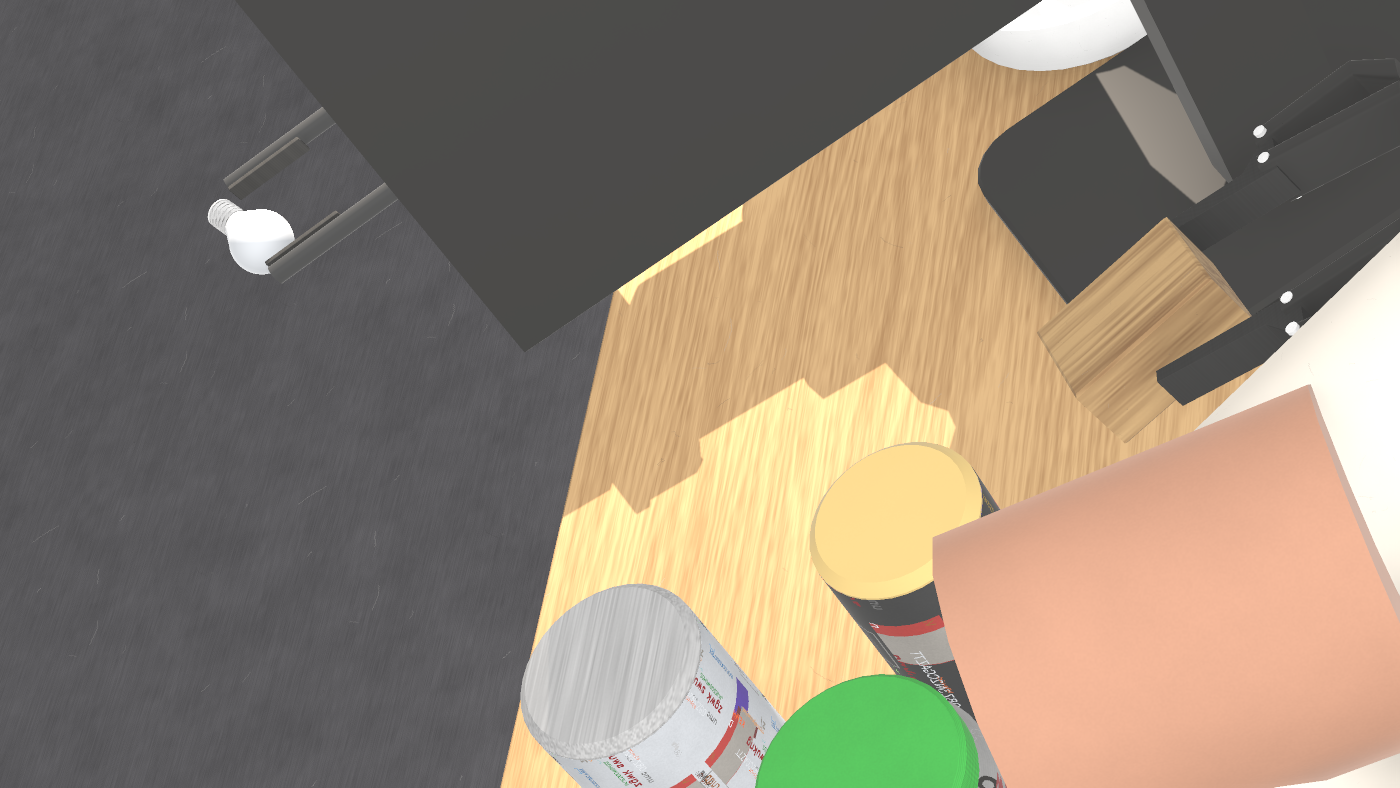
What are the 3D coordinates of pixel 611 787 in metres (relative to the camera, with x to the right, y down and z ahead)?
(-0.032, 0.143, 1.041)

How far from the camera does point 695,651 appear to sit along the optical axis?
103.1cm

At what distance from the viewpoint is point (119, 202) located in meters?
3.116

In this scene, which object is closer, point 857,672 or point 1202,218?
point 1202,218

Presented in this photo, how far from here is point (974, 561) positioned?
73.1 centimetres

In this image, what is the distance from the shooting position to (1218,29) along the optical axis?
43.80 inches

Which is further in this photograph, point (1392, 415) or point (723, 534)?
point (723, 534)

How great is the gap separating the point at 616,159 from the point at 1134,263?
0.202m

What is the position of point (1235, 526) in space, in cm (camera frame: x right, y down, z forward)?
(13.1, 3.2, 70.1)

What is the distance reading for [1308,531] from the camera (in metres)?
0.694

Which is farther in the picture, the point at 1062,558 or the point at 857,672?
the point at 857,672

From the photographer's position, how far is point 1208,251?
1.165 meters

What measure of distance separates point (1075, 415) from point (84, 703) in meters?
1.697

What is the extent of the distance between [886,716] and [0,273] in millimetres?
2351

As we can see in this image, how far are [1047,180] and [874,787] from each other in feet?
1.238

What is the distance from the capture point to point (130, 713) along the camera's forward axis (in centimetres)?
263.1

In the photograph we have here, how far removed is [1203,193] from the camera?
1185 millimetres

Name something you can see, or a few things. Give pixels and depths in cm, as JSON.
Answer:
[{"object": "bulb", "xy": [251, 234], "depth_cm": 127.1}]
